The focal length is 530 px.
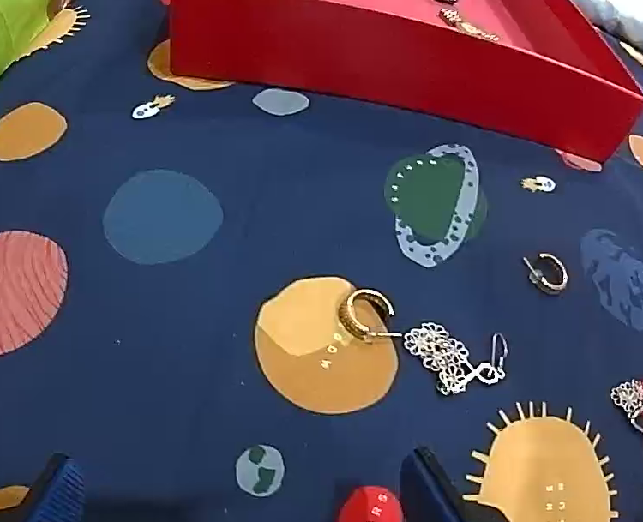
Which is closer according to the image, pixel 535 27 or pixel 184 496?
pixel 184 496

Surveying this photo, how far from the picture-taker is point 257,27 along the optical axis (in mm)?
210

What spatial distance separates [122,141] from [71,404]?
11.1cm

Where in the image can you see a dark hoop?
(547, 273)

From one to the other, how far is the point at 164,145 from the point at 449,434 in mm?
151

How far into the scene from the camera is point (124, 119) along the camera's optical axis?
206 mm

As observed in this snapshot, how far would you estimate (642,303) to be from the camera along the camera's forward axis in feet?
0.719

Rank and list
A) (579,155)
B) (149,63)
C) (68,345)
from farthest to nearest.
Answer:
(579,155), (149,63), (68,345)

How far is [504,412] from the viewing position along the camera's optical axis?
0.548 ft

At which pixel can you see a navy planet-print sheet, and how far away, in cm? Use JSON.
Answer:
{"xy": [153, 291], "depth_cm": 16.2}

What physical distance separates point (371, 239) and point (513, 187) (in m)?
0.087

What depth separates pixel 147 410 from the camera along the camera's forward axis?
13.9 cm

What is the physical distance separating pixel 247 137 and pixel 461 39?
105 millimetres

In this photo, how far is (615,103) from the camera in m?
0.237

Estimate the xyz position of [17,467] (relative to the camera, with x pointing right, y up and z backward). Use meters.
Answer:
(-0.082, -0.056, -0.118)

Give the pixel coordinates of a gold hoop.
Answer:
(367,314)

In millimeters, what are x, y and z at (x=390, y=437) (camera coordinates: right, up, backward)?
(22, -52, -152)

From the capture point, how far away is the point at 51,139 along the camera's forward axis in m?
0.191

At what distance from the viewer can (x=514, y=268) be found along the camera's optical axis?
0.679 ft

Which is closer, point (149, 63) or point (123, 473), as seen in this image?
point (123, 473)

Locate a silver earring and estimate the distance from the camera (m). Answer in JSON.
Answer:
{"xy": [453, 359], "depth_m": 0.174}
